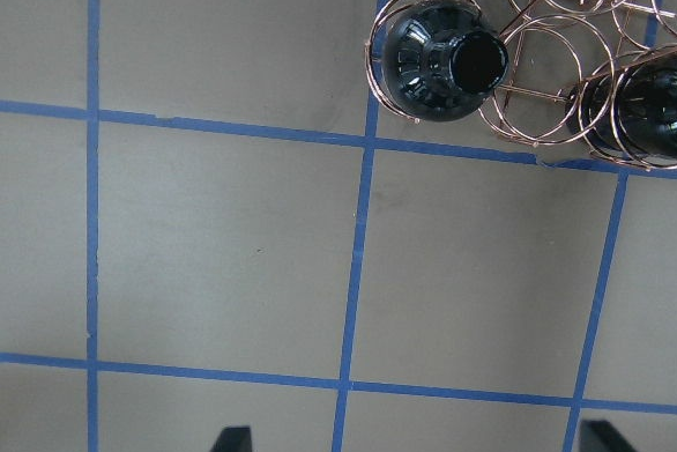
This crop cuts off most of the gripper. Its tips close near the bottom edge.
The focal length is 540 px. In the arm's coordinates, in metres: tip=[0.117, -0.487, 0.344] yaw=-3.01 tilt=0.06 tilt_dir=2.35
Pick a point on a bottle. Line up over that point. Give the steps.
Bottle: pixel (445, 58)
Going straight down, the gripper lands at: (372, 241)
Error right in the image ≈ 0.026 m
Error up in the image ≈ 0.121 m
Image right, in the arm's axes = (cos(yaw), sin(yaw)) = (cos(-3.01), sin(-3.01)) = (-0.991, -0.131)
Image up, in the arm's axes = (-sin(yaw), cos(yaw)) = (0.131, -0.991)
Move = error right × image right + error up × image up = 0.026 × (-0.991, -0.131) + 0.121 × (0.131, -0.991) = (-0.010, -0.123) m
New position = tip + move = (0.117, -0.487) + (-0.010, -0.123) = (0.107, -0.610) m
Distance to move = √((-0.010)² + (-0.123)²) = 0.123 m
Lined up already (within 0.02 m)? 0.123 ≥ 0.02, so no
